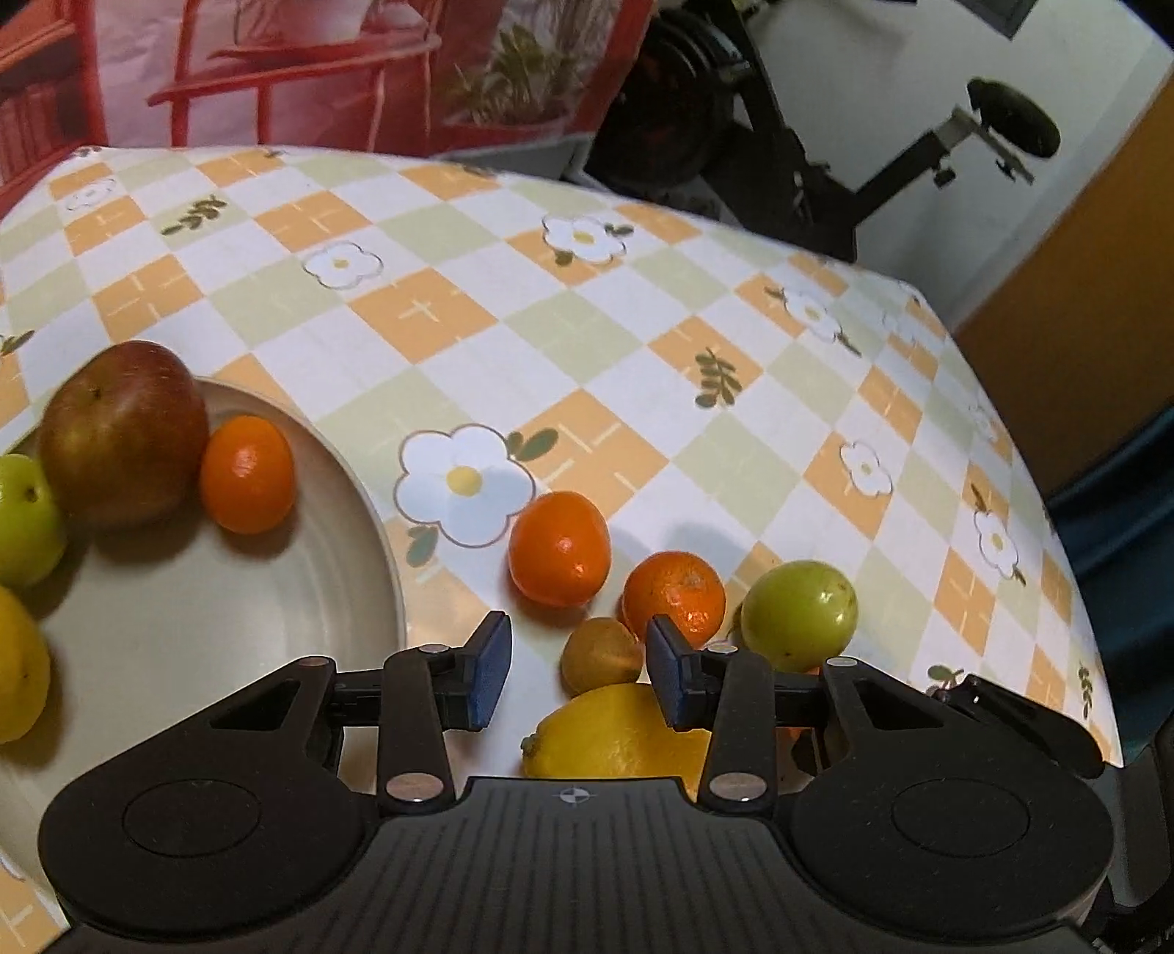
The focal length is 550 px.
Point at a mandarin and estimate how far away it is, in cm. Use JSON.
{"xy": [560, 541], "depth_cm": 18.2}
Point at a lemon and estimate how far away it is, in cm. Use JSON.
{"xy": [609, 733], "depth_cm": 13.7}
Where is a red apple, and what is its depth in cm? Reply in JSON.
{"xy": [124, 428], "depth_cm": 12.3}
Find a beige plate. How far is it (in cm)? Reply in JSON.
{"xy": [165, 617], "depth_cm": 14.9}
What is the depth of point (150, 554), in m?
0.155
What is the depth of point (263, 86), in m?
0.491
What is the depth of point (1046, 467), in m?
0.649
